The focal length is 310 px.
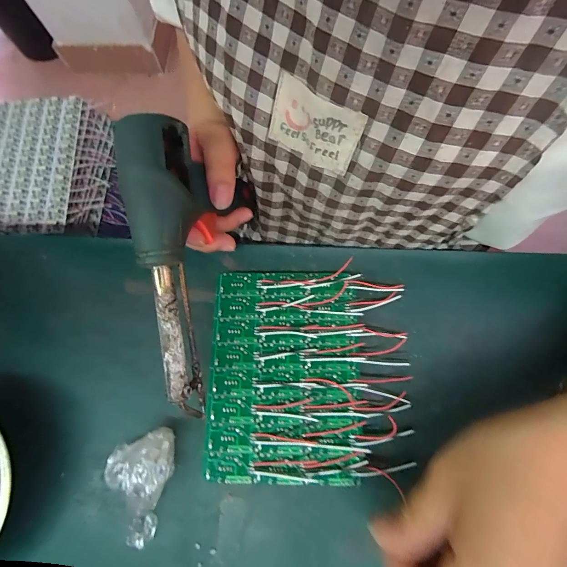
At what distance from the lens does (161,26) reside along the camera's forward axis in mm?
1378

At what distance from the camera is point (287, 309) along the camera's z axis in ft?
0.813

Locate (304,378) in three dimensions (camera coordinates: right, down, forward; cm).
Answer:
(1.5, 7.1, 23.4)

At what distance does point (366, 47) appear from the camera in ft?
0.496

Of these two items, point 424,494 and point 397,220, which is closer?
point 424,494

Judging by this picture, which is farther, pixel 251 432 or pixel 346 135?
pixel 251 432

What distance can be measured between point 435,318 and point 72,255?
32.5 cm

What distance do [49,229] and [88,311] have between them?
37.5 centimetres

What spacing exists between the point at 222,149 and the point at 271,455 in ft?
0.721

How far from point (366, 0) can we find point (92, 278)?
283mm

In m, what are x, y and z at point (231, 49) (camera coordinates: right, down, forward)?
(-0.031, -0.139, 0.186)

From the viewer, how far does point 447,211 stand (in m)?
0.215

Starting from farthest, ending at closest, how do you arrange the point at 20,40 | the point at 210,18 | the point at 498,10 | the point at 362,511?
the point at 20,40
the point at 362,511
the point at 210,18
the point at 498,10

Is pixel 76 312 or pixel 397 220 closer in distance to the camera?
pixel 397 220

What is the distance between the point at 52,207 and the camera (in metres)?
0.553

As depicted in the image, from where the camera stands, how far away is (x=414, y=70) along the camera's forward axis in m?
0.149

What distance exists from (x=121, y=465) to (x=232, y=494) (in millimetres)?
80

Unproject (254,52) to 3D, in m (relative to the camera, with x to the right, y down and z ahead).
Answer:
(-0.017, -0.135, 0.183)

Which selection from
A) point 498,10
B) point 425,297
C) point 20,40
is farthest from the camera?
point 20,40

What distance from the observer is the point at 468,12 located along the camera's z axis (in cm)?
12.9

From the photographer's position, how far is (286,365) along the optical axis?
237mm

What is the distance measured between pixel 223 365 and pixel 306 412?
0.070 metres

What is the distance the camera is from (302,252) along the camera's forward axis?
0.900ft
